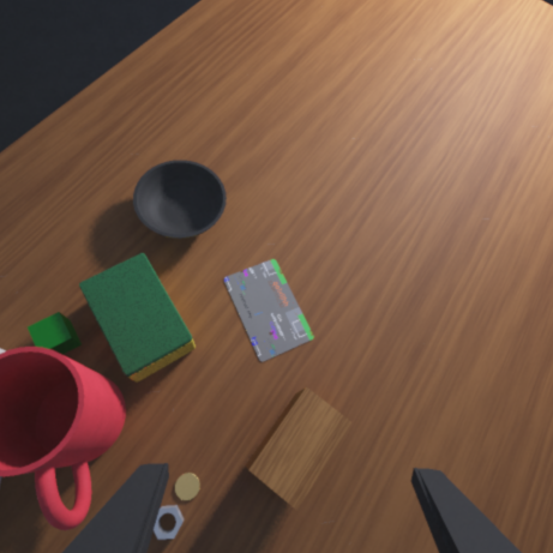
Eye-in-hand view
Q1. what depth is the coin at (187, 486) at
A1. 30.0 cm

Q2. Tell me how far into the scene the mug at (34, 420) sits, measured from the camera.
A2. 30.0 cm

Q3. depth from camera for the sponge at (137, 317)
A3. 30.8 cm

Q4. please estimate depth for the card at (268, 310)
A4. 36.2 cm

